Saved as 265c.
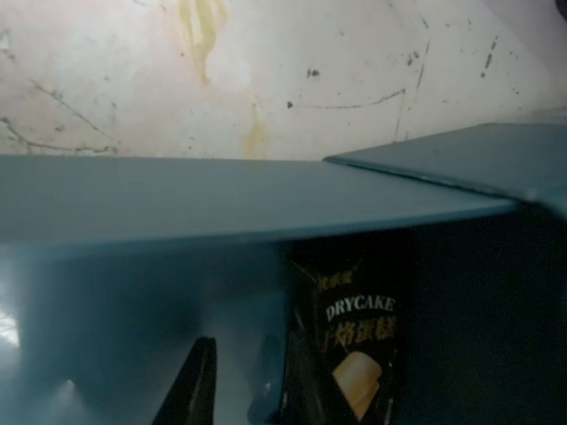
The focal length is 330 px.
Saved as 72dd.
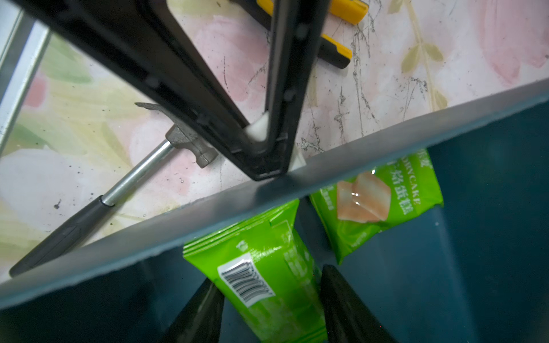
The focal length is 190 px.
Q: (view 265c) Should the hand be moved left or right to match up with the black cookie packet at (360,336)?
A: right
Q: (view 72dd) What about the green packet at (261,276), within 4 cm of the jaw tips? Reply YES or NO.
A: YES
